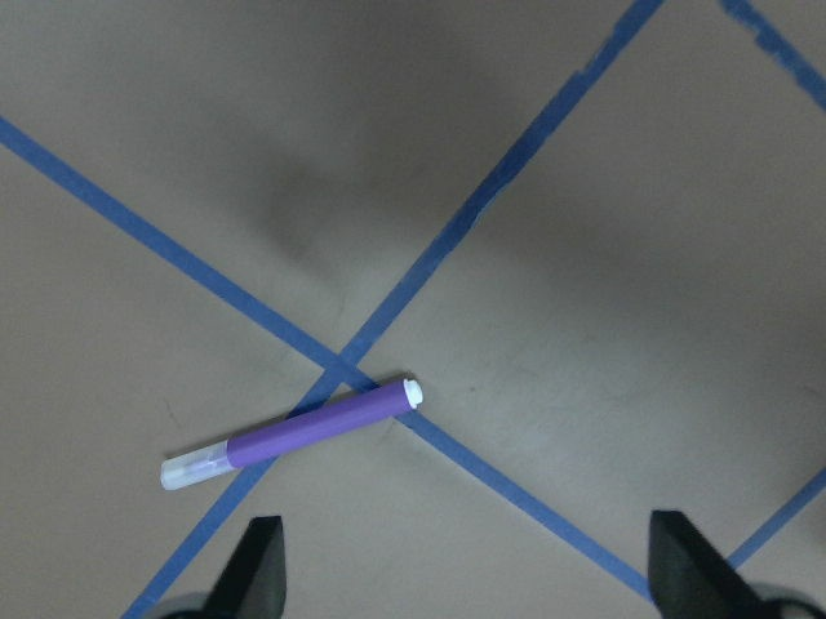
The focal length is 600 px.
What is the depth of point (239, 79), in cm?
25.1
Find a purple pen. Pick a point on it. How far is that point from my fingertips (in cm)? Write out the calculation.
Where the fingertips would meet: pixel (462, 525), depth ≈ 16.0 cm
Purple pen: pixel (396, 399), depth ≈ 28.0 cm
Ahead = object depth - fingertip depth = 28.0 - 16.0 = 12.0 cm
Right of the fingertips ≈ -2.2 cm
Down from the fingertips ≈ -1.6 cm
Straight-line distance = sqrt(ahead^2 + right^2 + down^2) = sqrt(12.0^2 + (-2.2)^2 + (-1.6)^2) = 12.3 cm
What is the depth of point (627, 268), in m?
0.278
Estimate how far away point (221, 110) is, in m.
0.254
